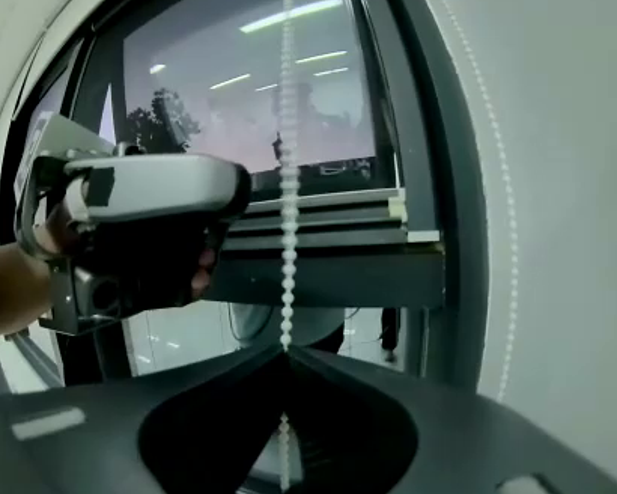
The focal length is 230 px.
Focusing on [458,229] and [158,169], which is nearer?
[158,169]

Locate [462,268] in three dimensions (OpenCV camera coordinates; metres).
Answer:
(0.135, 0.019, 0.182)

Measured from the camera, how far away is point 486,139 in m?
0.157

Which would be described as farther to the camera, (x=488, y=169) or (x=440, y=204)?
(x=440, y=204)

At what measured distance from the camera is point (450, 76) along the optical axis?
0.568ft

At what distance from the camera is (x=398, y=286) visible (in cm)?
23.5

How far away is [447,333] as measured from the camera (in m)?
0.214

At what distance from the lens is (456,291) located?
0.192 metres

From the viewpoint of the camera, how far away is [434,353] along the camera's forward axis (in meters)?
0.255

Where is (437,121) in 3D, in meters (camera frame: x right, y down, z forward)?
(0.128, -0.121, 0.194)

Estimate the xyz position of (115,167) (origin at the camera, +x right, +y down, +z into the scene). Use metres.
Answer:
(-0.079, -0.032, 0.072)

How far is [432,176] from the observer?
208 millimetres

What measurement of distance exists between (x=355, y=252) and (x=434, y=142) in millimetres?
140

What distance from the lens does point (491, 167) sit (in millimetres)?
159

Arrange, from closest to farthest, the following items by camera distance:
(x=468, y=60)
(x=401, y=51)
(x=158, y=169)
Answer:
1. (x=158, y=169)
2. (x=468, y=60)
3. (x=401, y=51)

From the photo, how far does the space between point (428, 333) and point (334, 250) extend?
18.1 cm

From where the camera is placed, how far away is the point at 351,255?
0.799 ft

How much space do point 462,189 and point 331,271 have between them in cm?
15.1

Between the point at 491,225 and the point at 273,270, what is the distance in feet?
0.736

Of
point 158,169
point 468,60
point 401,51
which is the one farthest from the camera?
point 401,51

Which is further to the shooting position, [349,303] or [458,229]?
[349,303]

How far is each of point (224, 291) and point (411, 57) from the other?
36.5 centimetres

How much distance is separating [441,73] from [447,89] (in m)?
0.020
